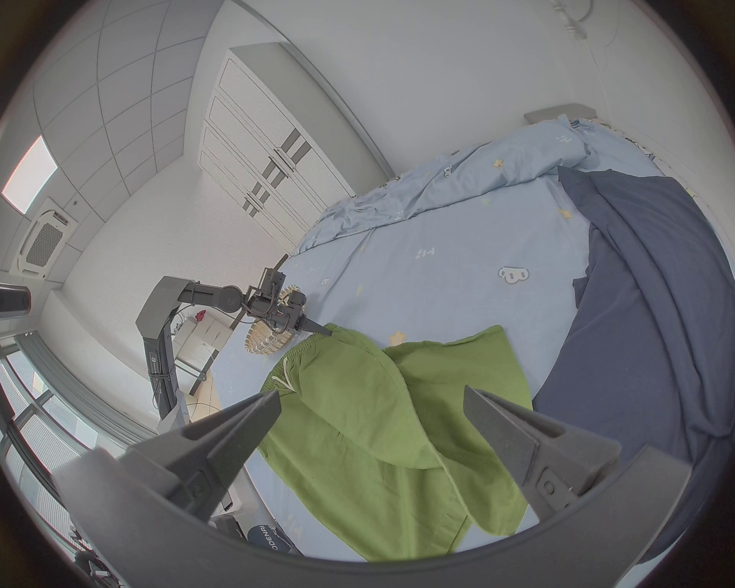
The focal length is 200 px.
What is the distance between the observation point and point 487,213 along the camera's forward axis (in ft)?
1.407

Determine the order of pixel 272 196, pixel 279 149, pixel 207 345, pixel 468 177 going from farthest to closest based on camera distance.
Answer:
pixel 207 345 > pixel 272 196 > pixel 279 149 > pixel 468 177

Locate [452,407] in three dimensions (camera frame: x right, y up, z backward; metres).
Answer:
(0.110, -0.145, -0.220)

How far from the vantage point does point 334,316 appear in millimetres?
542

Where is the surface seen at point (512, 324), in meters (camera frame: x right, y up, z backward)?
(0.214, -0.043, -0.248)

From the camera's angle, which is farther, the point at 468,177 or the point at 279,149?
the point at 279,149

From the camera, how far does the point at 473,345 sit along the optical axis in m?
0.259

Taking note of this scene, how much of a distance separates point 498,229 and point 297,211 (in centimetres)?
180.6

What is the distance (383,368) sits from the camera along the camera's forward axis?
285 mm

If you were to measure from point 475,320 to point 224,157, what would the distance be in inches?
94.53

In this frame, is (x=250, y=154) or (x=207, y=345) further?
(x=207, y=345)

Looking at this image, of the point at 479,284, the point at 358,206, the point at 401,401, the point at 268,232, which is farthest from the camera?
the point at 268,232

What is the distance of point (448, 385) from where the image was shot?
24.1 centimetres

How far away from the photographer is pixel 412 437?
18.9cm

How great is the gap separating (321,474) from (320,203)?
1.729m

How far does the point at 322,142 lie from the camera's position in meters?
1.146

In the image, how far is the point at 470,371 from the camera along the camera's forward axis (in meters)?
0.233

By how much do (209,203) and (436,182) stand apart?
10.419 feet

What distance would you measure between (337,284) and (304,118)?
4.130 ft

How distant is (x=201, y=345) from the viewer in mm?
2640

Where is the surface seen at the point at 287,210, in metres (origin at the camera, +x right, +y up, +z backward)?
(-0.788, 0.836, -1.805)

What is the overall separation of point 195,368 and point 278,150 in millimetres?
3500

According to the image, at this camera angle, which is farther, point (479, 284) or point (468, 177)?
point (468, 177)
